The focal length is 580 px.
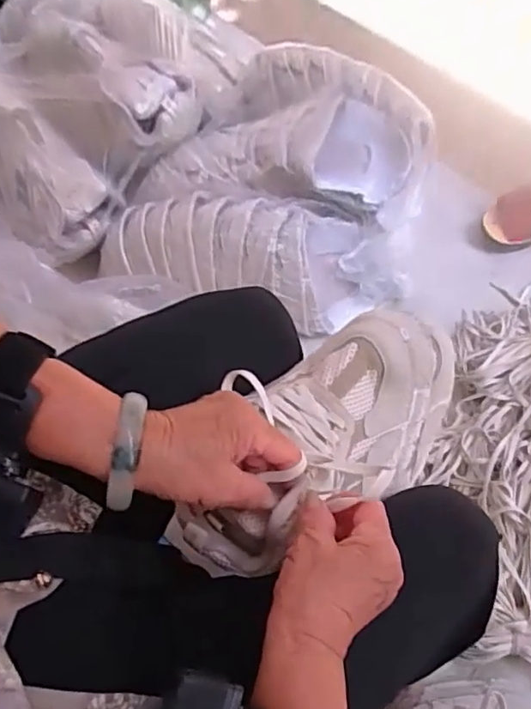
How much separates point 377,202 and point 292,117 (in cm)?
17.8

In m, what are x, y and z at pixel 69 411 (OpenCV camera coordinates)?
(-0.096, 0.035, 0.306)

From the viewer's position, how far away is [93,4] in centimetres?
105.3

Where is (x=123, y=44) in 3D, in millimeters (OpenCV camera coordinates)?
(-195, -423, 1039)

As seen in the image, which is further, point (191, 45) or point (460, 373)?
point (191, 45)

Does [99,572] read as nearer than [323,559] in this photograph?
No

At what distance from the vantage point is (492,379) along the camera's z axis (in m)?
0.82

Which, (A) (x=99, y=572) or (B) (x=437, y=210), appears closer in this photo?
(A) (x=99, y=572)

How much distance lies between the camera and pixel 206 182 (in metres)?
0.94

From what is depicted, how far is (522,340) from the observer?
85.0 cm

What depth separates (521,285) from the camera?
3.185ft

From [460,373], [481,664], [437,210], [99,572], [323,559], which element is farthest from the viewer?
[437,210]

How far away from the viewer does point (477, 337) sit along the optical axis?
895mm

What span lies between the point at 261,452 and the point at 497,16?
75.68 inches

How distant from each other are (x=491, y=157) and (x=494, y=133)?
0.06 m

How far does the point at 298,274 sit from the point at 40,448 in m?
0.61

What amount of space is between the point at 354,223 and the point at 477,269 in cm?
23.4

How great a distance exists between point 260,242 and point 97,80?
0.32m

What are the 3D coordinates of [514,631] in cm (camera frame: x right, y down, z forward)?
(30.8, 33.8, 61.3)

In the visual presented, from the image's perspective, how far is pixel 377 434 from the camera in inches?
16.85

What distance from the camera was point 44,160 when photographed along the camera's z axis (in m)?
0.96

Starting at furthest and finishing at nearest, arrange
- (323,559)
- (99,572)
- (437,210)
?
(437,210) → (99,572) → (323,559)

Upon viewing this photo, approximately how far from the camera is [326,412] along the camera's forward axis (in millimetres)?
418
